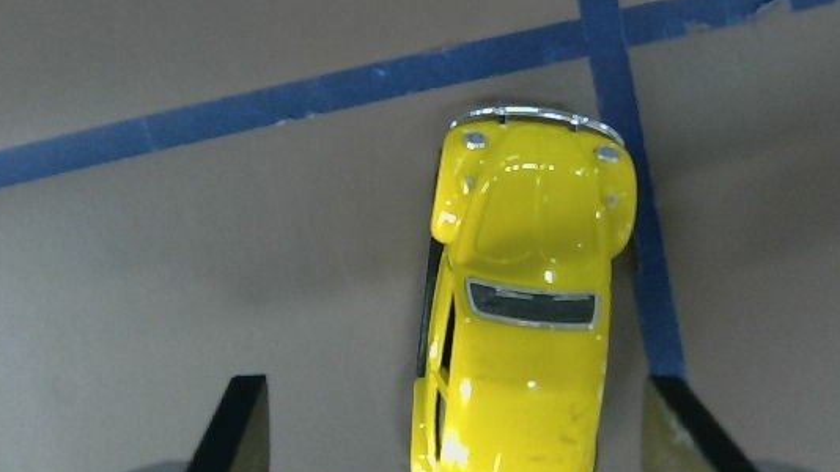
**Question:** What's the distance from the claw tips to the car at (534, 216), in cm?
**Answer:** Approx. 4.5 centimetres.

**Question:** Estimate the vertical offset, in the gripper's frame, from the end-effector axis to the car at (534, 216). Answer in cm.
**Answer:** Up by 3.9 centimetres.

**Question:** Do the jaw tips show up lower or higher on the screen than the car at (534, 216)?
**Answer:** Lower.

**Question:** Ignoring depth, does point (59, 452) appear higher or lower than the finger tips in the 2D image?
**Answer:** Lower.

